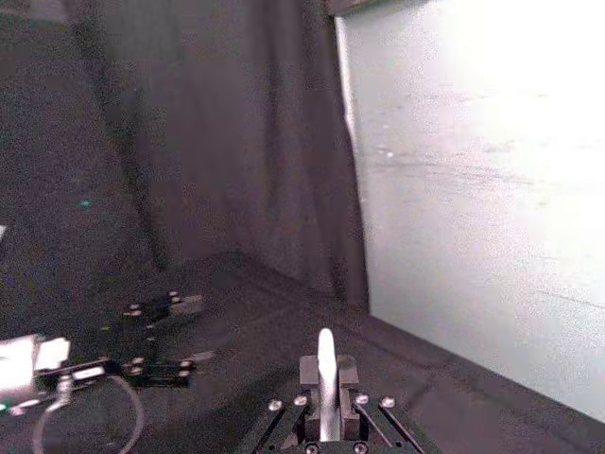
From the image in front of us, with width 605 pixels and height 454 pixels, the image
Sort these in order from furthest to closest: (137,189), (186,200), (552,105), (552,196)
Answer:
(186,200)
(137,189)
(552,196)
(552,105)

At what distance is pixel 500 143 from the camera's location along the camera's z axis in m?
0.62

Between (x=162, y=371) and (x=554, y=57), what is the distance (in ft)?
2.12

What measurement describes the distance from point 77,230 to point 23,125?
201 mm

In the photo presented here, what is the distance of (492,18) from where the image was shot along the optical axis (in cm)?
57.1

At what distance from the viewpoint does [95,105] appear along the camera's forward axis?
67.0 centimetres

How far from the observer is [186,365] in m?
0.34

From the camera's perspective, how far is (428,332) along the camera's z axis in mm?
873

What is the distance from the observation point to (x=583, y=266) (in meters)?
0.58

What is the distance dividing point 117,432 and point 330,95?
702 millimetres

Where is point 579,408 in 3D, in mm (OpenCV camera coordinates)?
(494, 321, 657)

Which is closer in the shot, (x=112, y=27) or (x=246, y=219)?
(x=112, y=27)

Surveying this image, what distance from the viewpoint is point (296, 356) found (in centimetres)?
49.2

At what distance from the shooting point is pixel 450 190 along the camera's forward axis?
2.360 feet

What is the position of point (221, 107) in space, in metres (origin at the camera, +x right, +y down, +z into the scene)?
(-0.168, -0.251, 0.777)

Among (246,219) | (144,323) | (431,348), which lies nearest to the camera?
(144,323)

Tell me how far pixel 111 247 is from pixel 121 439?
44.6 centimetres

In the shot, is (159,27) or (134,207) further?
(134,207)

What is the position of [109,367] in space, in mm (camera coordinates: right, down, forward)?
(-181, 132, 347)

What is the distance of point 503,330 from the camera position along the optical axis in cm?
72.3

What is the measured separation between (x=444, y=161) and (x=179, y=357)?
57.6 centimetres

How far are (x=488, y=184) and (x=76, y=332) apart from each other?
0.77 m

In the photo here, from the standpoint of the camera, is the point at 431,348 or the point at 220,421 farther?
the point at 431,348
